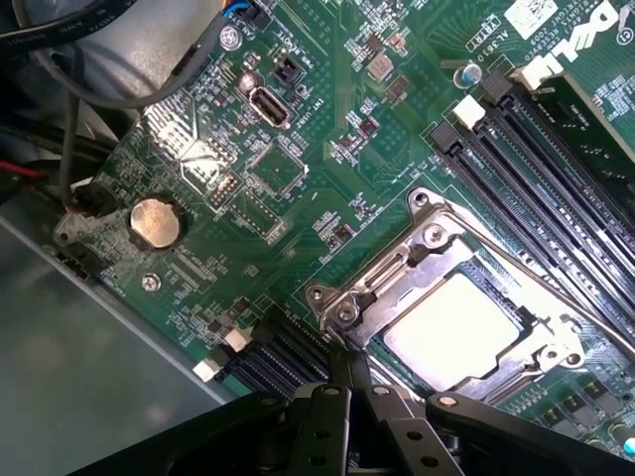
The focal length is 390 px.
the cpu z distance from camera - 154mm
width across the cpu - 43mm
